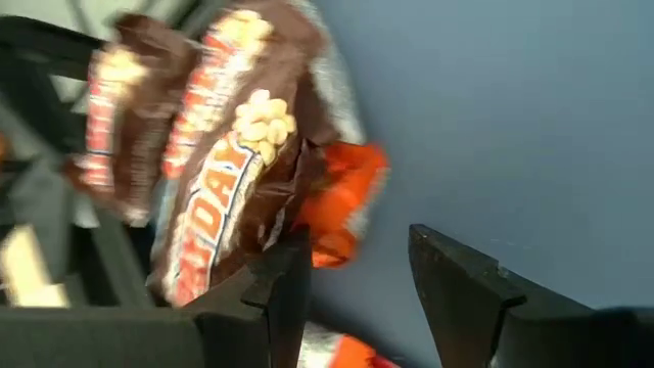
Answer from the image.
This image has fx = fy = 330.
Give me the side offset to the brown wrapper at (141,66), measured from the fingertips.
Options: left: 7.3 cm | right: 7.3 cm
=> left: 7.3 cm
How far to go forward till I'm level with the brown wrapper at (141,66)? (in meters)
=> 0.020 m.
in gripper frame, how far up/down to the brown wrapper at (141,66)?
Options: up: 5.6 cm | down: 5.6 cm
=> up: 5.6 cm
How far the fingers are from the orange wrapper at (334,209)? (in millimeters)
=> 17 mm.
